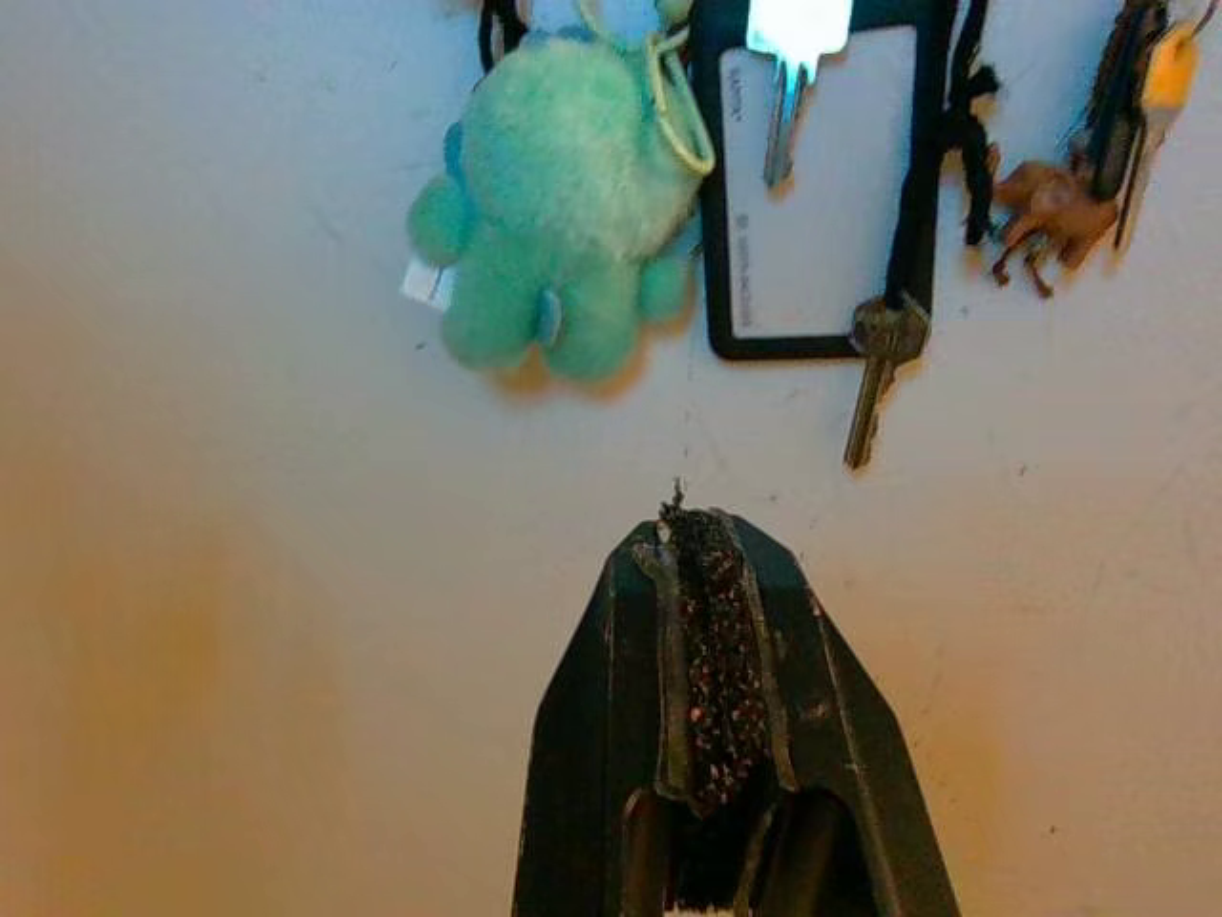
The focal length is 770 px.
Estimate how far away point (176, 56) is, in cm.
27.1
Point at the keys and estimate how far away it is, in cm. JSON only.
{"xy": [873, 377], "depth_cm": 23.7}
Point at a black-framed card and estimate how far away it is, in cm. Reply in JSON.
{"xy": [829, 201], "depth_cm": 22.6}
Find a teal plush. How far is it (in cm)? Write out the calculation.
Location: (556, 209)
Opposite edges: (428, 182), (694, 212)
Size in the image = √((694 - 428)² + (212 - 182)²) = 268 px
Actual size ≈ 7.9 cm
Depth = focal length · actual size / size in the image = 770 · 7.9 / 268 = 22.7 cm
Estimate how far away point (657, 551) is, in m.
0.092
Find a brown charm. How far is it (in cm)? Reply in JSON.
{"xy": [1041, 209], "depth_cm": 20.9}
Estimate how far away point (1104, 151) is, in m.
0.202
